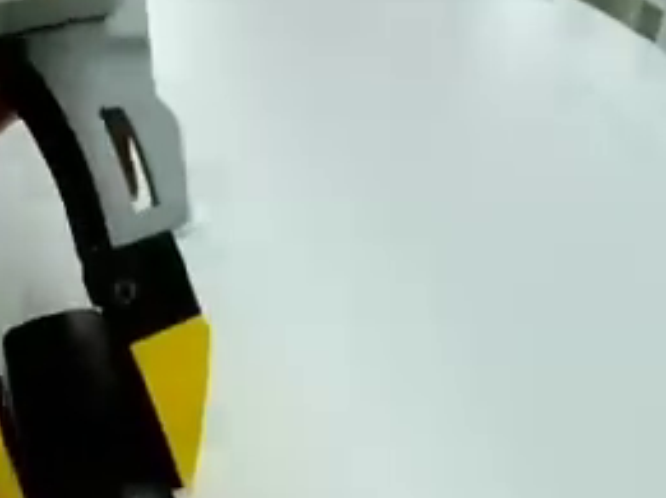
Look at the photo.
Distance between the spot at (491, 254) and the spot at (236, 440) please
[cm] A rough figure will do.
15
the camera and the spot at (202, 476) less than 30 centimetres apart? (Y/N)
Y.
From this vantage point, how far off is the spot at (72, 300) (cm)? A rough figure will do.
18
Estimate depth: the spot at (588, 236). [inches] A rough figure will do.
11
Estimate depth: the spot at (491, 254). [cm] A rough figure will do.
25
